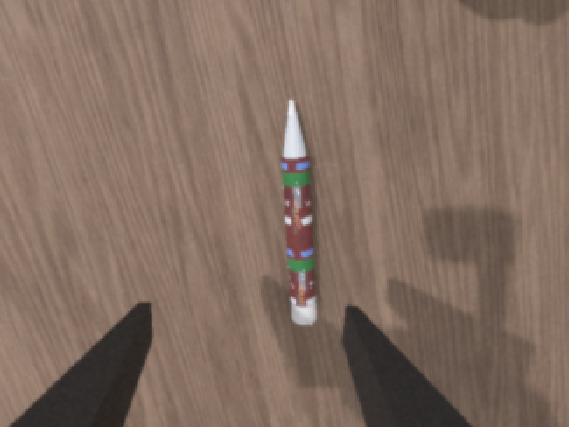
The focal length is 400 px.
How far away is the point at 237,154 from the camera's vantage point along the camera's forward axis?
222 millimetres

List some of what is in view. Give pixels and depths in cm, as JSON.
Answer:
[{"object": "marker", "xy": [298, 223], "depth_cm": 22.2}]

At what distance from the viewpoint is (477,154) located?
0.23 metres

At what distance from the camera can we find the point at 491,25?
0.21 metres

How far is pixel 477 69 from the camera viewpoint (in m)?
0.21

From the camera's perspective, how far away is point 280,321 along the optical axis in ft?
0.86

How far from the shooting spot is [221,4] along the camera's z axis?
19.3 centimetres
